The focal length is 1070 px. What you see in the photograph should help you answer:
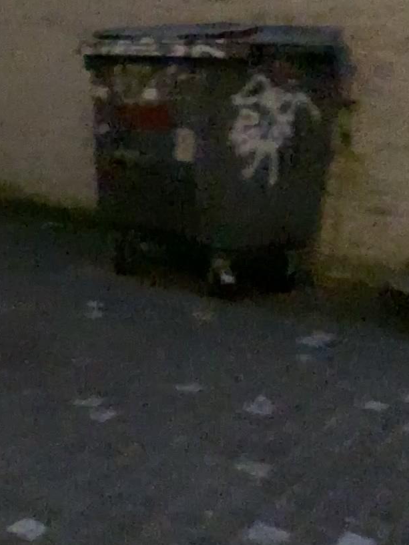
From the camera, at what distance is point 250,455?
343 centimetres

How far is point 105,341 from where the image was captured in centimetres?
447

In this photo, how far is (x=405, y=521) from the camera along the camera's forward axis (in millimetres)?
3027

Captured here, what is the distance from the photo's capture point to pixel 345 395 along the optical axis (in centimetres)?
395

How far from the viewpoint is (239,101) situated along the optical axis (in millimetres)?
4925

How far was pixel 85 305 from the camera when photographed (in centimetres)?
495
